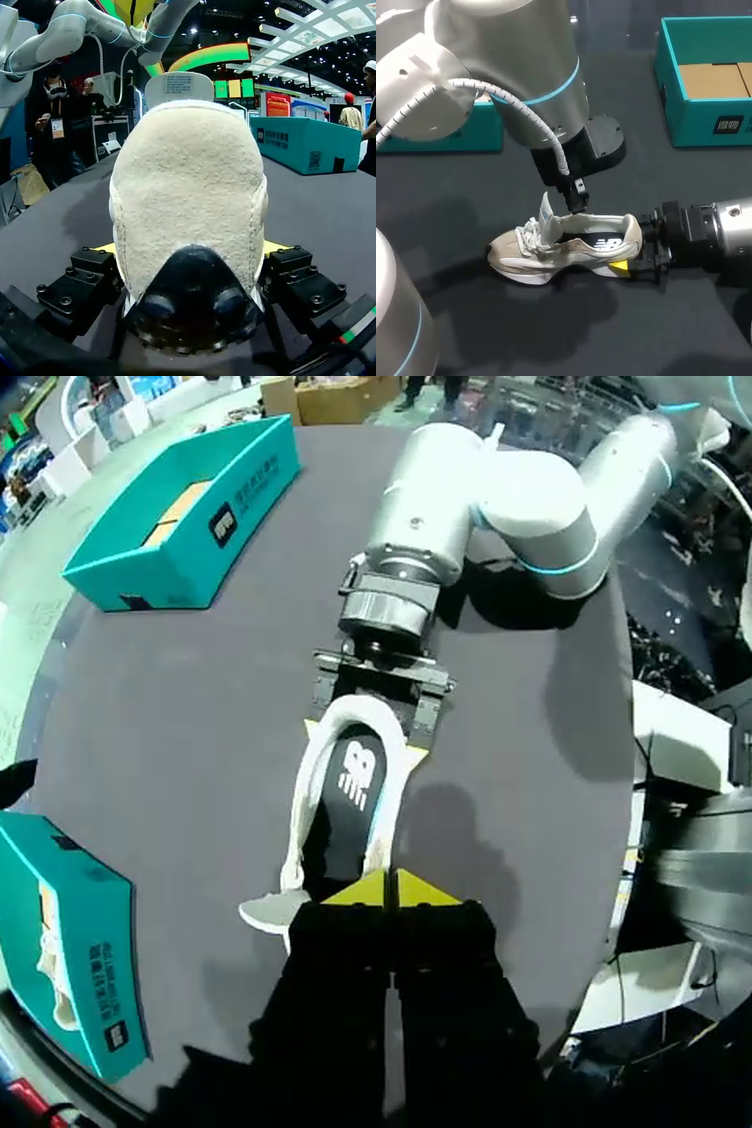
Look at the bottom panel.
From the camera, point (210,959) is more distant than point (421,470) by 0.087 meters.
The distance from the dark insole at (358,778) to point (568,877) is 0.262 meters.
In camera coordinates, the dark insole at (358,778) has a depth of 0.306 meters.
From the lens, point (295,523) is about 0.436 meters away.
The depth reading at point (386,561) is 0.263 meters.
